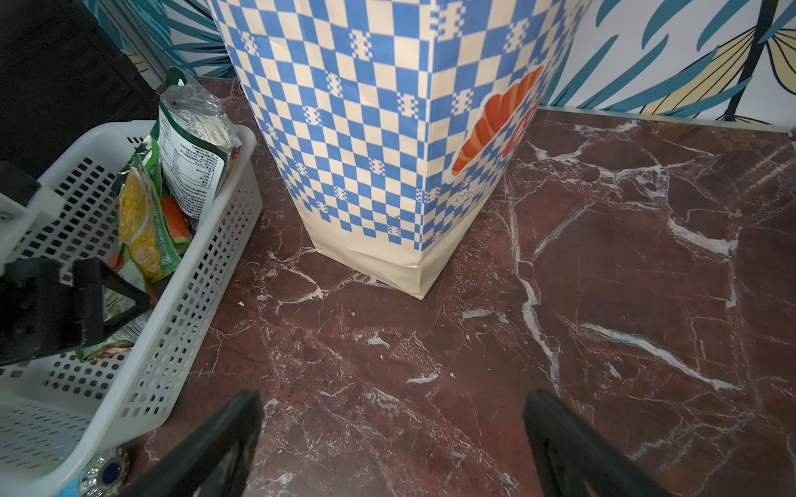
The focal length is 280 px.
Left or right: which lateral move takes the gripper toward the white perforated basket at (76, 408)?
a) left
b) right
a
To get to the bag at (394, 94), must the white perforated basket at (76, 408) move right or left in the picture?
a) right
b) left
a
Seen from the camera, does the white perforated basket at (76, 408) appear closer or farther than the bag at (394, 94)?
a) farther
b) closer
a
